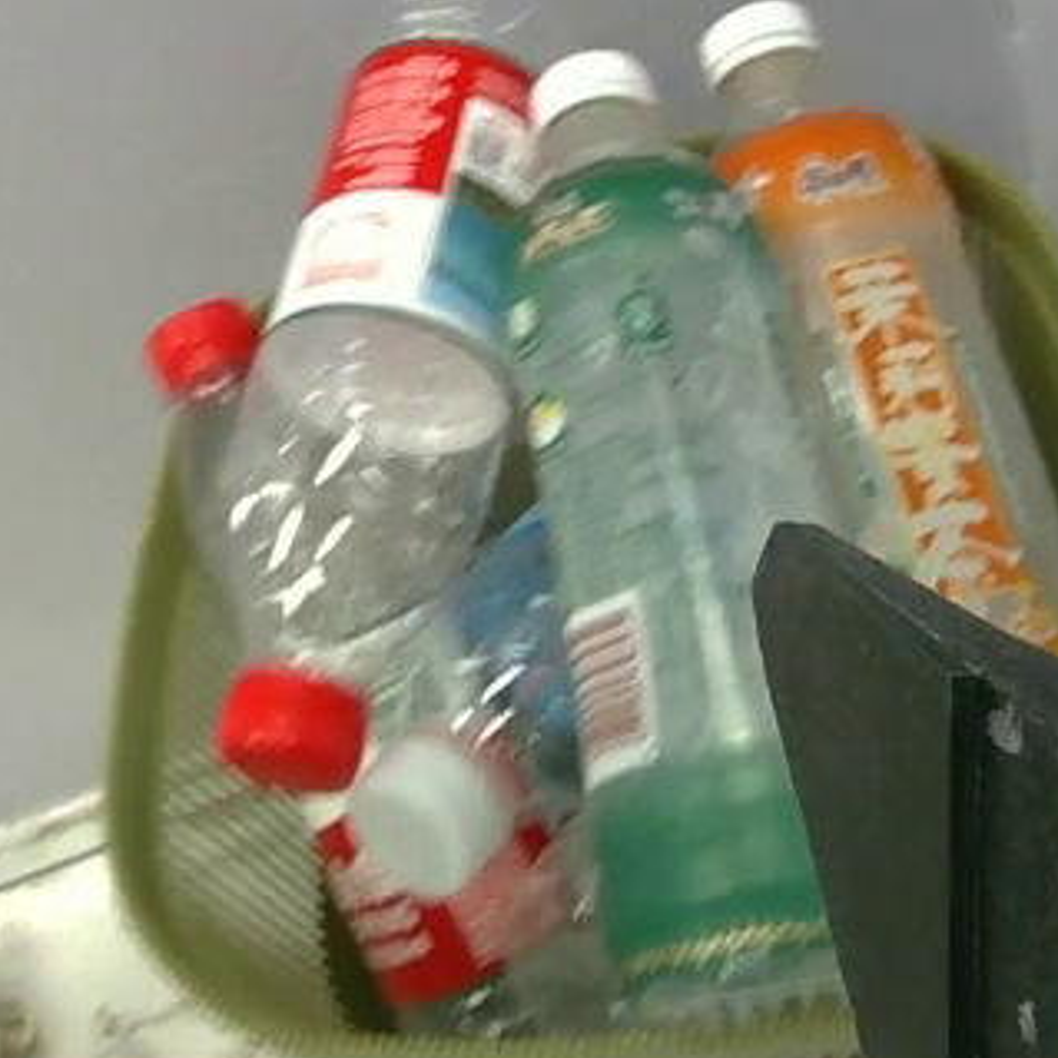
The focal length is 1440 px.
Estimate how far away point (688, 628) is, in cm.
26.4
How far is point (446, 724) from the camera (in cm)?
31.9
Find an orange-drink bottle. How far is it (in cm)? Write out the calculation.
Location: (824, 164)
Opposite edges: (820, 384), (991, 319)
Apparent size = sqrt((991 - 820)^2 + (384 - 319)^2) = 183 px
Real size ≈ 4.4 cm
Depth = focal length * real size / apparent size = 1440 * 4.4 / 183 = 34.6 cm
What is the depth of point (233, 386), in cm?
39.3
